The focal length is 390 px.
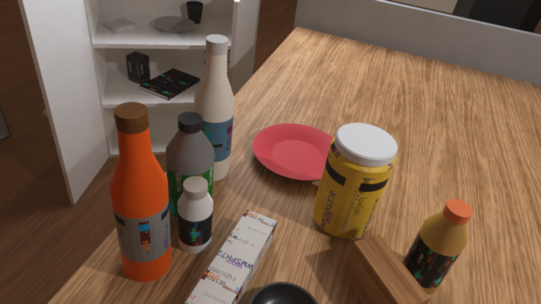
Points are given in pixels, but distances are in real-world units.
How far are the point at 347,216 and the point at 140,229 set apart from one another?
0.275 meters

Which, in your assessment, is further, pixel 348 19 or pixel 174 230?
pixel 348 19

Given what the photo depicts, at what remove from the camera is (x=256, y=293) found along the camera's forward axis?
466mm

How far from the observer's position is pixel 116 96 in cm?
163.4

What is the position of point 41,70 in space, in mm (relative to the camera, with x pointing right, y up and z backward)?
(-680, 242, -1164)

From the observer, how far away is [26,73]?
2.216m

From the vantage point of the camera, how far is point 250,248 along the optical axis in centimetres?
50.0

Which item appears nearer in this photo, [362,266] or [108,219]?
[362,266]

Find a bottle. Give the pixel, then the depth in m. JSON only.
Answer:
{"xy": [195, 215], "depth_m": 0.481}

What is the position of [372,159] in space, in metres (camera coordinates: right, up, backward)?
(0.127, -0.009, -0.486)

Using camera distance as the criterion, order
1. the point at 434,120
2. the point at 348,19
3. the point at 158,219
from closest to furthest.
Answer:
1. the point at 158,219
2. the point at 434,120
3. the point at 348,19

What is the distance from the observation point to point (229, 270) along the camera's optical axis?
47.1 centimetres

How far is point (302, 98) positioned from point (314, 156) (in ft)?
0.719

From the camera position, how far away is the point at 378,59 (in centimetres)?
114.0

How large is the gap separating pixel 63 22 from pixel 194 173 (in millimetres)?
1015

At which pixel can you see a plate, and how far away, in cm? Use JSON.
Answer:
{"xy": [293, 150], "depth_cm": 73.0}

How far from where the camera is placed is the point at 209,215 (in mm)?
495

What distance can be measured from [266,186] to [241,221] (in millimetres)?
125

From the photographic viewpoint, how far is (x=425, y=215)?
25.20 inches
